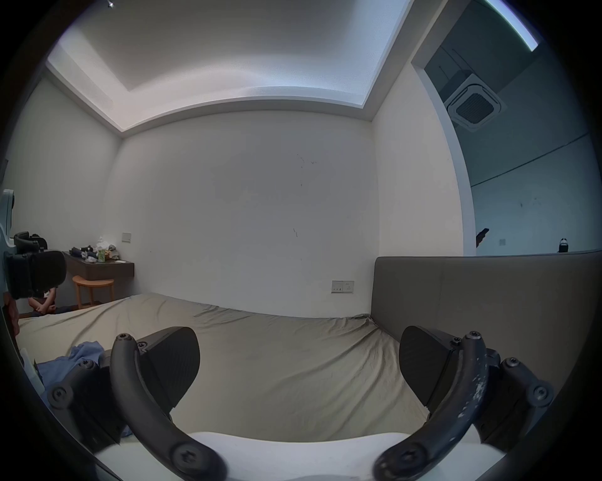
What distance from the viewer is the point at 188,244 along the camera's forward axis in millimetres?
1324

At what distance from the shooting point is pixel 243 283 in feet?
4.327

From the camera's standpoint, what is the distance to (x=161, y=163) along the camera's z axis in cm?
137.1

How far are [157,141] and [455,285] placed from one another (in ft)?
9.034

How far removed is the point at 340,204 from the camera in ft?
4.582

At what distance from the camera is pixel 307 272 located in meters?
1.345

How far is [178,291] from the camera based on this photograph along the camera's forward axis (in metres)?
1.288

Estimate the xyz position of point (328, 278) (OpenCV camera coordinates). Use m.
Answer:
(0.213, 0.288, 1.346)

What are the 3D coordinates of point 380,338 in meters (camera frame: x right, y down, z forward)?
(0.485, 0.592, 0.912)

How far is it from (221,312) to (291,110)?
192.4 centimetres

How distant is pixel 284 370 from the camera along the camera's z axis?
611mm

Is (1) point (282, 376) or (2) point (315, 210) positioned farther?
(2) point (315, 210)

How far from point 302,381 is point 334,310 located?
825 millimetres

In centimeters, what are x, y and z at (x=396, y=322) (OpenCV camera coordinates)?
(56.7, 48.3, 88.8)

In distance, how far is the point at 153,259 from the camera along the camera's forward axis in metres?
1.297

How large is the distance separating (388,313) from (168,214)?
1.951 metres

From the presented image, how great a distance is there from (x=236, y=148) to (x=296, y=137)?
55.0 cm

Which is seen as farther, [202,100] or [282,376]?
[202,100]

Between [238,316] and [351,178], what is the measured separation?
1422mm

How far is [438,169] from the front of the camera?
2.244 ft
